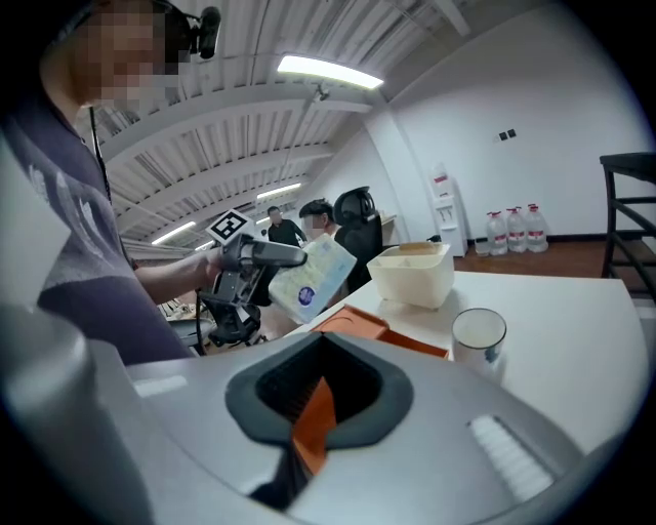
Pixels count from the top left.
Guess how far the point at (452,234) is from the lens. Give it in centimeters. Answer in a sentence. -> Looking through the camera, the point at (452,234) is about 169.1 cm away.
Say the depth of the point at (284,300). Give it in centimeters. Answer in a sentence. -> The distance between the lens and the point at (284,300) is 21.9 cm.
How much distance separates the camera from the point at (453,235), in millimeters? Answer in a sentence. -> From where the picture was taken, the point at (453,235) is about 1686 mm away.
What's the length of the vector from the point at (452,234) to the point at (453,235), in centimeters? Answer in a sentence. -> The point at (453,235) lies at a distance from the point at (452,234) of about 1.9 cm.
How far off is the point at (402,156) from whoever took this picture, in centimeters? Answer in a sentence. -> From the lens, the point at (402,156) is about 208.9 cm away.
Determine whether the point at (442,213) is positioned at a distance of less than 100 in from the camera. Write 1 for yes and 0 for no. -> 1
